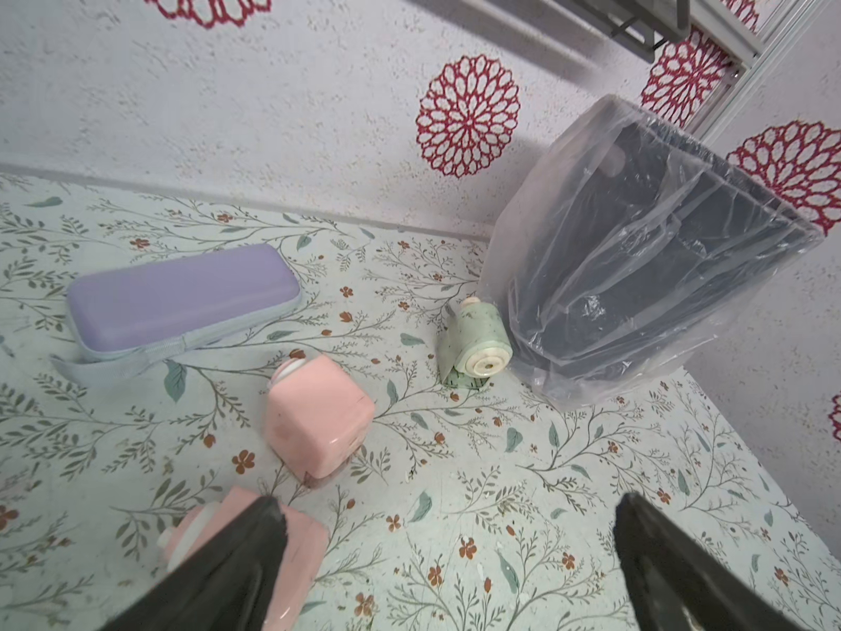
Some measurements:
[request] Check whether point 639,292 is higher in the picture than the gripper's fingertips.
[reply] yes
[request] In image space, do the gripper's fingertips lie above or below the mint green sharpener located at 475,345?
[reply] below
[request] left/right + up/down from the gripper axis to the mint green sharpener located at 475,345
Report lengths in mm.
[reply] 17 right, then 100 down
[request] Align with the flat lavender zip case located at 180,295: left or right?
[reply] left
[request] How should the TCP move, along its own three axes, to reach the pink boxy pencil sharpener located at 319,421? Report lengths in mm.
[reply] 95 left, then 83 down, then 121 forward
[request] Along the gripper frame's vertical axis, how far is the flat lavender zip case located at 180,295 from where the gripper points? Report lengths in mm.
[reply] 33 down
